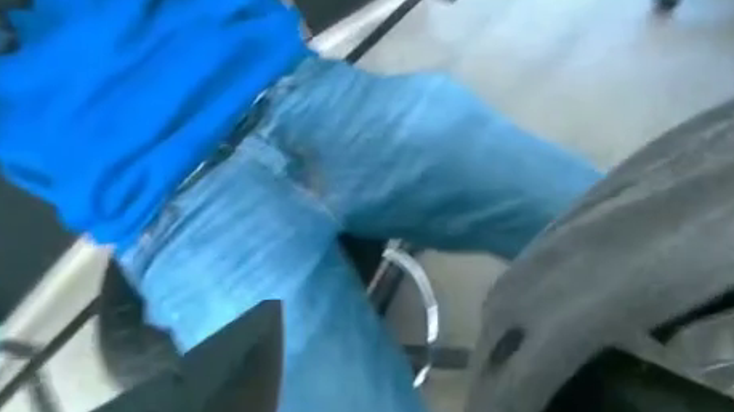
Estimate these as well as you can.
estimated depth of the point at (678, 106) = 135.2 centimeters
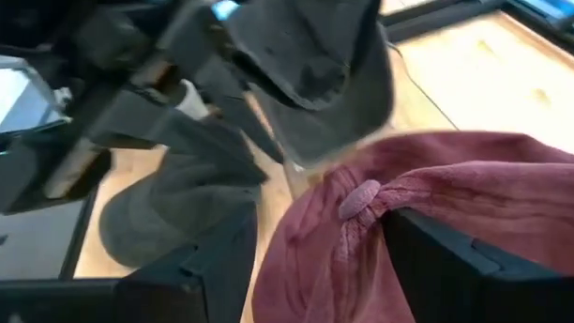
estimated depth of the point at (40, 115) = 240.6 centimeters
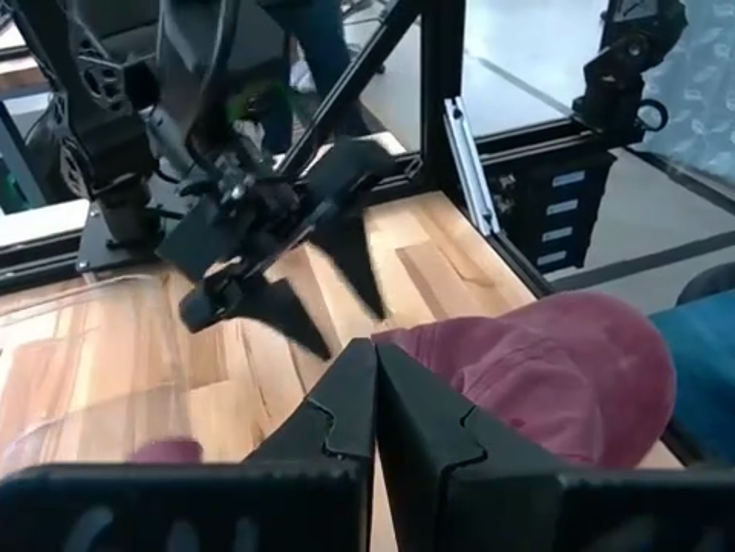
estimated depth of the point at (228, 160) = 30.8 centimeters
